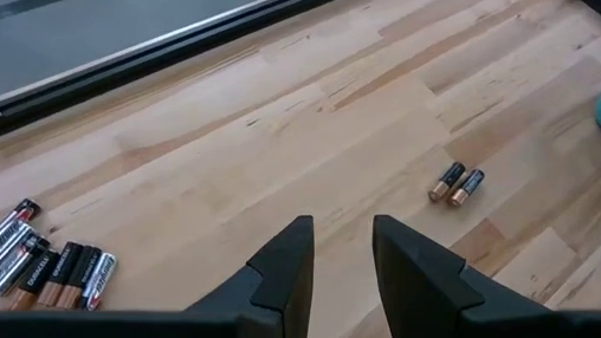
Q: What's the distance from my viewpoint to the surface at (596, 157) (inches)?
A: 16.3 in
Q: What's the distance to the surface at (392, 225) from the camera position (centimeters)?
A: 9.6 cm
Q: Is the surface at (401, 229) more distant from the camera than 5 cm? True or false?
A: true
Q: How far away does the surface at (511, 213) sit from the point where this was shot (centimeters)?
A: 37.2 cm
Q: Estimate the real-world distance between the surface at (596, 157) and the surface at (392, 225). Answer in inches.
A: 17.5 in
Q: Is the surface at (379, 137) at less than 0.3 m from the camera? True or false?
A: false
